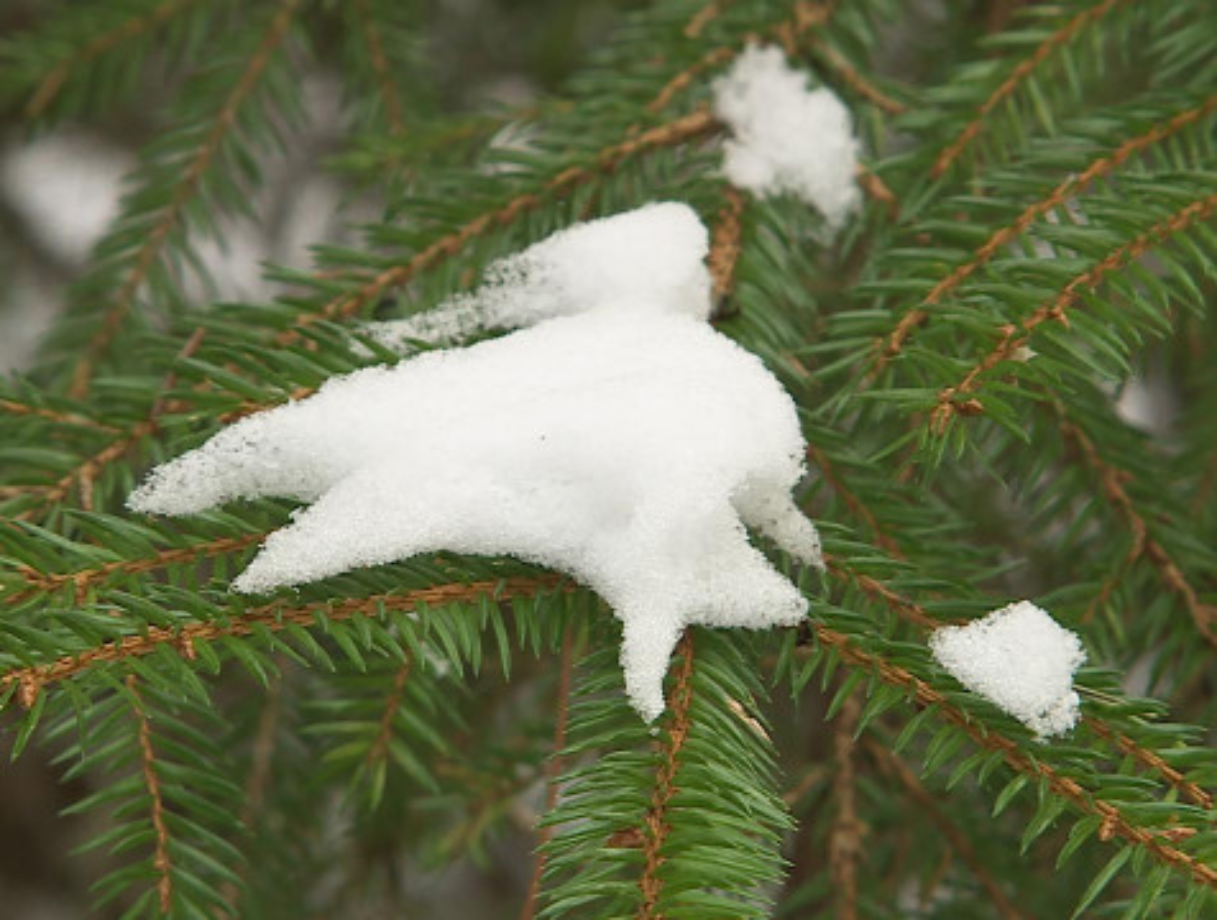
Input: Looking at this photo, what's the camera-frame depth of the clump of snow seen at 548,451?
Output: about 34.8 centimeters
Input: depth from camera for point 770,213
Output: about 41.2 centimeters
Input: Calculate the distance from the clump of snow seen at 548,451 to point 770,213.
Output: about 9.2 centimeters
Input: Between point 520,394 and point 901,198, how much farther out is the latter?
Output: about 7.4 centimeters
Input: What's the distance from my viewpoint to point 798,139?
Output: about 42.3 centimeters
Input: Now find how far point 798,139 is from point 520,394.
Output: about 10.6 centimeters
